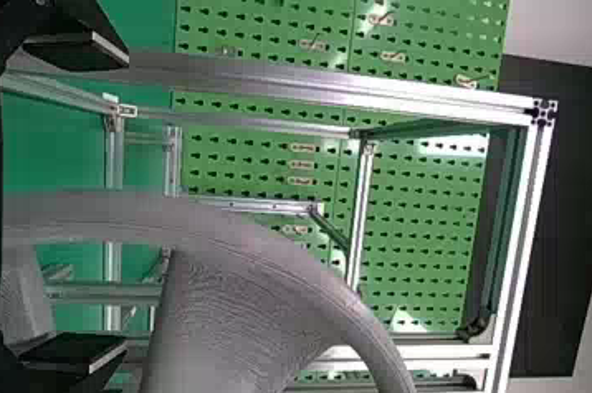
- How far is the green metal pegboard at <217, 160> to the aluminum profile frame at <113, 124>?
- 487 mm.
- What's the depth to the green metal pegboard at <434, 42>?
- 1092 mm.
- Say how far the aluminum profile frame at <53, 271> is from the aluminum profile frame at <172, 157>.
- 619 mm.
